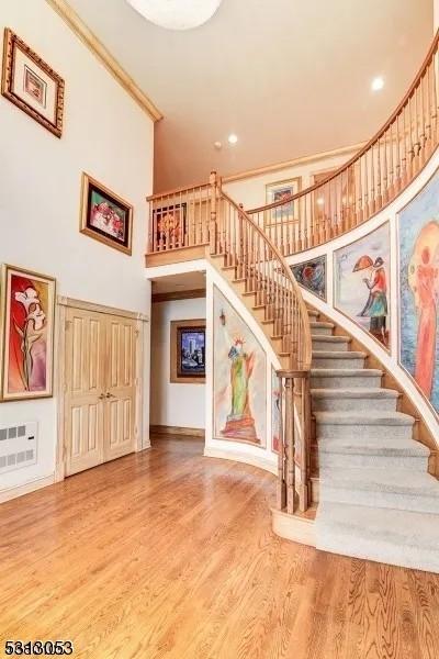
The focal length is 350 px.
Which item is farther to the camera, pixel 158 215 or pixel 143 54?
pixel 158 215

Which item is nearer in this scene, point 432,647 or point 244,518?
point 432,647

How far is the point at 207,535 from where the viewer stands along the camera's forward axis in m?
2.82

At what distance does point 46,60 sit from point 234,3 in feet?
8.04

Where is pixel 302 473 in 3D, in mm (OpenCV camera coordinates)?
(703, 1224, 2959)

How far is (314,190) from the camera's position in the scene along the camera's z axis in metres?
5.67

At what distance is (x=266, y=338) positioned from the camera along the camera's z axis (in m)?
4.59

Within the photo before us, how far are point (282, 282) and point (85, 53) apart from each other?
4197 millimetres

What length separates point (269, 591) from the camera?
6.93ft

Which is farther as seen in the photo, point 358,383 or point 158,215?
point 158,215

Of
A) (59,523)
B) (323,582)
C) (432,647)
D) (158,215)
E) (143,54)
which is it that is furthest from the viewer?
(158,215)

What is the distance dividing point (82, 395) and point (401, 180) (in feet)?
15.4

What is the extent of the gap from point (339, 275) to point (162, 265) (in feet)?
9.19

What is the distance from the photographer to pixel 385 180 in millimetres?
4332

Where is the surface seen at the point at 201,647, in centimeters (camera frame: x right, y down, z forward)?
(-9, 154, 169)

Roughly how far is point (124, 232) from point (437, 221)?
418cm

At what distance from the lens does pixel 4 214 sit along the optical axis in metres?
3.65

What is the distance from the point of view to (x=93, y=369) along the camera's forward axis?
477 cm

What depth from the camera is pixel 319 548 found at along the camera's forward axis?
8.49ft

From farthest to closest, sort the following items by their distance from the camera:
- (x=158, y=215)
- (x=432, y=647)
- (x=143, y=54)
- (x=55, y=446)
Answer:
1. (x=158, y=215)
2. (x=143, y=54)
3. (x=55, y=446)
4. (x=432, y=647)

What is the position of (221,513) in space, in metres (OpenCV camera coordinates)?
(0.02, 1.70, 3.22)

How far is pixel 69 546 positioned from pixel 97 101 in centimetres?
551

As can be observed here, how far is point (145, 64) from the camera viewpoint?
5281 mm
